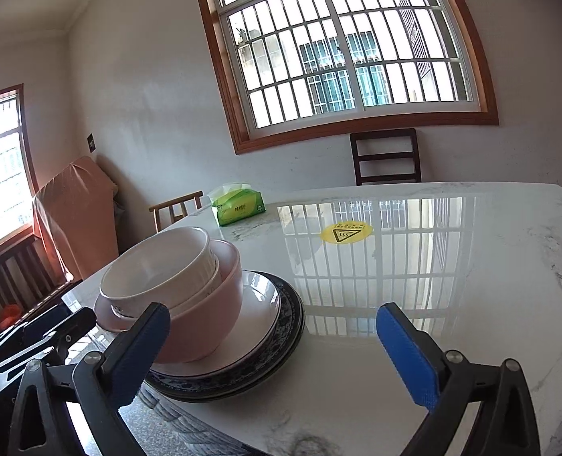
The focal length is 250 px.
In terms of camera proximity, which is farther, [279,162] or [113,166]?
[113,166]

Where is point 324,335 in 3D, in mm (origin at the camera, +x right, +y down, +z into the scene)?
(45, 109, 233)

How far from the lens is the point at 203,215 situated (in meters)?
0.802

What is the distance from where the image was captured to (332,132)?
1.198 metres

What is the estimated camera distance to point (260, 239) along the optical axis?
508mm

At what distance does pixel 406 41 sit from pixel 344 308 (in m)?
1.515

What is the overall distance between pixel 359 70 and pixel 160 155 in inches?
60.04

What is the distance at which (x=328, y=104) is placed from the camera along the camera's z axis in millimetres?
1334

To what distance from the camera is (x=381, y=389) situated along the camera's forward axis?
0.157m

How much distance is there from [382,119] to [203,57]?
1154mm

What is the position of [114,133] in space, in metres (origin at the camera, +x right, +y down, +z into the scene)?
(-1.564, -0.906, 1.814)

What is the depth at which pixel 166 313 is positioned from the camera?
10.2cm

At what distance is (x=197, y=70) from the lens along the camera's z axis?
1.300 metres

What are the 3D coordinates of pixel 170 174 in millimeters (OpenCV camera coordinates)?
(-846, -418, 1735)

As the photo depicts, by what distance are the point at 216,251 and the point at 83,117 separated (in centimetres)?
303.9

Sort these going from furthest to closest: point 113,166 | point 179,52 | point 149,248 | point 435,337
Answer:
point 113,166 > point 179,52 > point 149,248 > point 435,337

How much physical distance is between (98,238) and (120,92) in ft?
4.383

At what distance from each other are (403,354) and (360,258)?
281 millimetres

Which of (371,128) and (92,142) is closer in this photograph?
(371,128)

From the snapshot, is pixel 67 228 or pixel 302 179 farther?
pixel 67 228

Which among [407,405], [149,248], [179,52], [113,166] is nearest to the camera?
[407,405]

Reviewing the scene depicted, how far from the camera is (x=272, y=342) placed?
199 mm

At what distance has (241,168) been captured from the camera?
1491 mm
